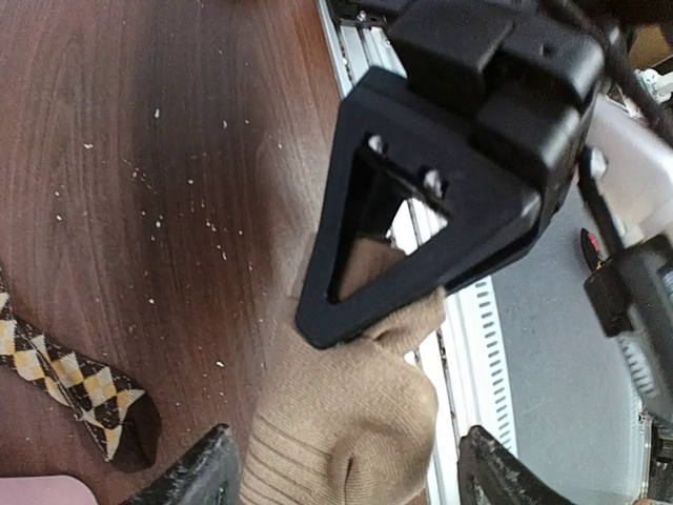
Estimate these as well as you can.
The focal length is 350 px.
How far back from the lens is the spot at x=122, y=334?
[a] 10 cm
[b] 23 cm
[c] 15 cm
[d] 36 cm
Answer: [b]
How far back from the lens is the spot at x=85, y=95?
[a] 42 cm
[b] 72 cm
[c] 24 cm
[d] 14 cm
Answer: [c]
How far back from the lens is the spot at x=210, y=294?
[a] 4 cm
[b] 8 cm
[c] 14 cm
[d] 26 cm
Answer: [d]
